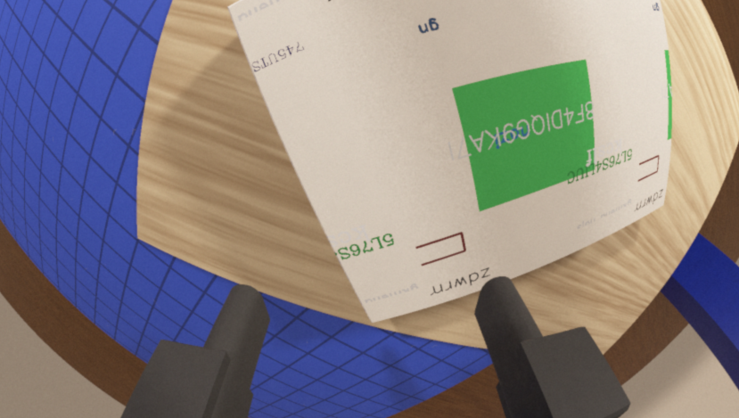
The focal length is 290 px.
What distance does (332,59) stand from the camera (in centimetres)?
9.4

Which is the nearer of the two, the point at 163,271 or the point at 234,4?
the point at 234,4

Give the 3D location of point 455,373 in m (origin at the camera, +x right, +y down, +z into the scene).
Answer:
(0.086, 0.165, 0.249)

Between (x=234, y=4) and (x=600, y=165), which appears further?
(x=600, y=165)

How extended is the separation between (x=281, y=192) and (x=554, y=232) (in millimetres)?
149

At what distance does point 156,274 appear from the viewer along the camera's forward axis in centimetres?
18.3

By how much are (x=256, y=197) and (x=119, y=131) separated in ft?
0.354

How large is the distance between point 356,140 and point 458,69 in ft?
0.157

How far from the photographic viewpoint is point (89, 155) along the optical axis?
0.137 meters

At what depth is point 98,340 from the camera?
1.425 meters

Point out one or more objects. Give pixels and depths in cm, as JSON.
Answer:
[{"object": "box", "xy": [463, 128], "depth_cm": 10.7}]

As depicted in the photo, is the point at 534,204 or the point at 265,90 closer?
the point at 265,90

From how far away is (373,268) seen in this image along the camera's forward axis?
0.136 meters

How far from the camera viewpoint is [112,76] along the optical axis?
0.381ft

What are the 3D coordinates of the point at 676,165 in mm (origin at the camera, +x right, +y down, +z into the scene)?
(271, -39, 150)

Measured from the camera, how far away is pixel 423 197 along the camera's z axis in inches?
4.72

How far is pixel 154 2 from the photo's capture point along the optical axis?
101 millimetres

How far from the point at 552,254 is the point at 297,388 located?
264mm
